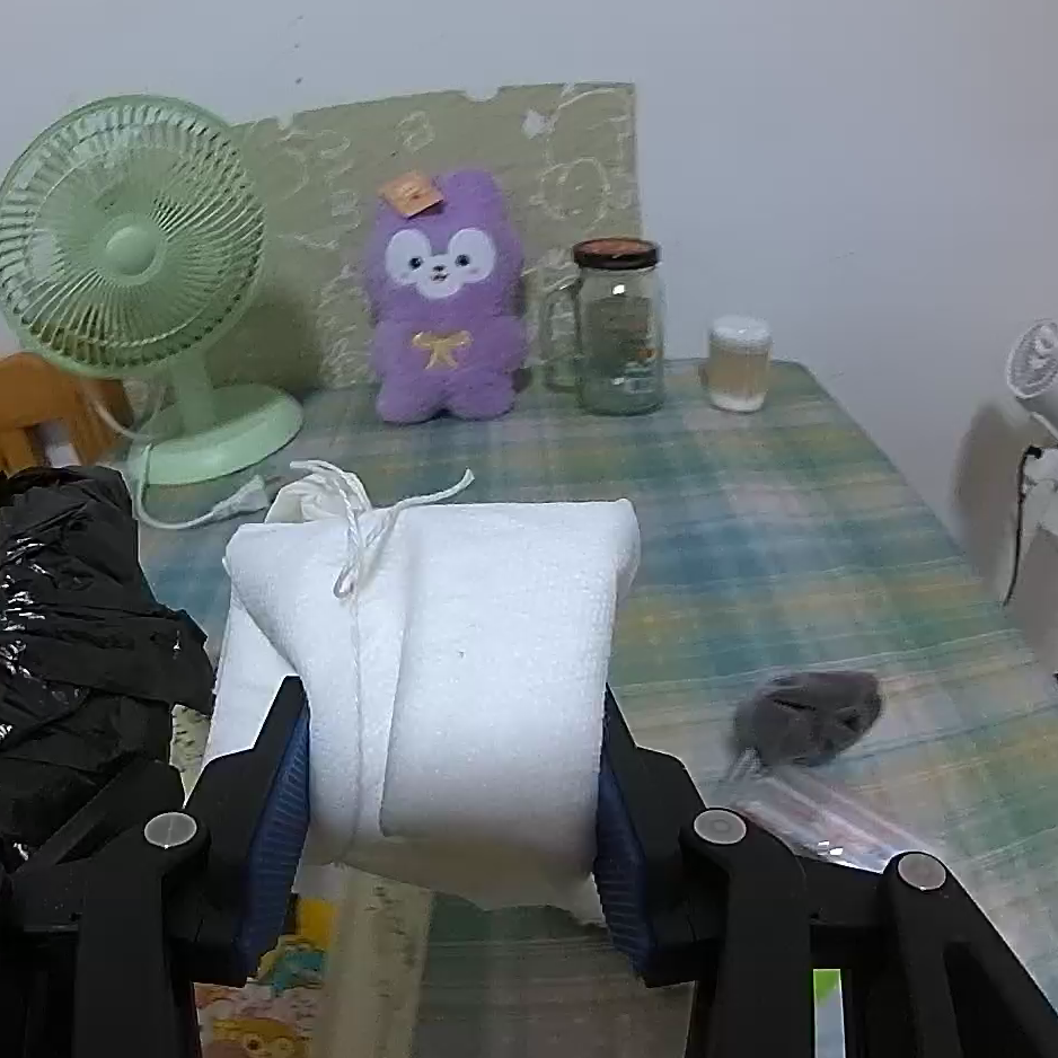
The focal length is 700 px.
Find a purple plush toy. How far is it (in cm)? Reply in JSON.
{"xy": [440, 300], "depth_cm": 54.9}
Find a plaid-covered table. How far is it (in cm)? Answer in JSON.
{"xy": [786, 536], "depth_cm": 40.5}
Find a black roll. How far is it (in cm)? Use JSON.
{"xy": [65, 636], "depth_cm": 12.0}
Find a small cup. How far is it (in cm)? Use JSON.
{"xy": [738, 349], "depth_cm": 52.8}
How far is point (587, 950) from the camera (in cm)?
21.7
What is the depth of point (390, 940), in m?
0.165
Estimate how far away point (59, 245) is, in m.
0.410
